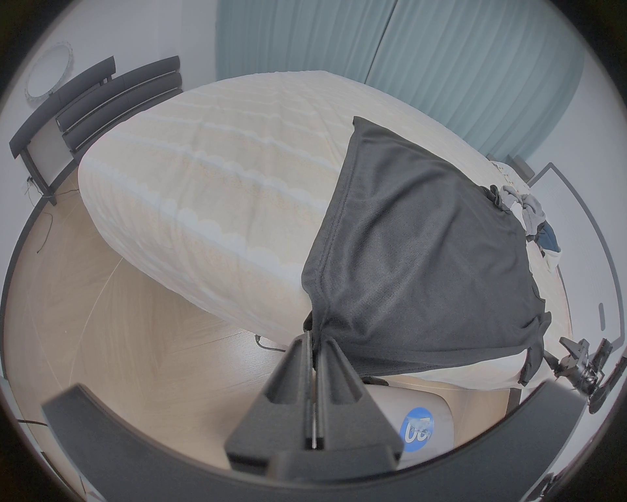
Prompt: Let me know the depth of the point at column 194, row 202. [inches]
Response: 5.4 inches or so.

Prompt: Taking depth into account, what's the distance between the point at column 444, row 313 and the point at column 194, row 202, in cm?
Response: Estimated: 25.6 centimetres.

